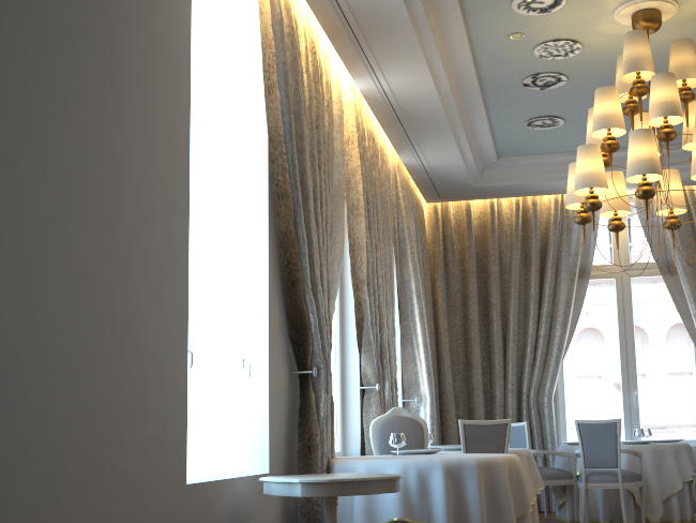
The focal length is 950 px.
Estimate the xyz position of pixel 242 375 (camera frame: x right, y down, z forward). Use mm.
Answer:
(-688, 747, 6230)

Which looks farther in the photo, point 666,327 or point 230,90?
point 666,327

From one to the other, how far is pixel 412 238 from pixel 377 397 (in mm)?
2605

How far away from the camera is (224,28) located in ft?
22.0

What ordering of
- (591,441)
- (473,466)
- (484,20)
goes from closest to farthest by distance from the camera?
(473,466) < (484,20) < (591,441)

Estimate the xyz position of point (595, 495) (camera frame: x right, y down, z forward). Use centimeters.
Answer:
(272, 256, 1025)

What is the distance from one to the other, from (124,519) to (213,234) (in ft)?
8.83

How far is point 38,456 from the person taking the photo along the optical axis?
3.46 m

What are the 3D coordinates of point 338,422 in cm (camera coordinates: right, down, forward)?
(-8, 150, 880)

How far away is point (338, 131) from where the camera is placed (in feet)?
26.8

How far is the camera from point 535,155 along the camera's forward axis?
11.5m

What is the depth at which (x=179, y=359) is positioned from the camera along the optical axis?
4.77 m

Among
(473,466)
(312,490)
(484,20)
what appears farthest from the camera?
(484,20)

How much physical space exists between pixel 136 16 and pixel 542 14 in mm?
4102

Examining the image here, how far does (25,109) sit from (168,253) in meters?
1.33

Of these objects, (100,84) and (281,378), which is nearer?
(100,84)

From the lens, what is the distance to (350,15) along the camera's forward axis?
23.2ft

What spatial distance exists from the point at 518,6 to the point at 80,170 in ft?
15.2

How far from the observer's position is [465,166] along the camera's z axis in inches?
436

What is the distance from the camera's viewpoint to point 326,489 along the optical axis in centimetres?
506

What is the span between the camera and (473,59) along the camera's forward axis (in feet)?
28.1

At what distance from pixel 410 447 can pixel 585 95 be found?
405 centimetres

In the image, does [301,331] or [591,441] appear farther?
[591,441]
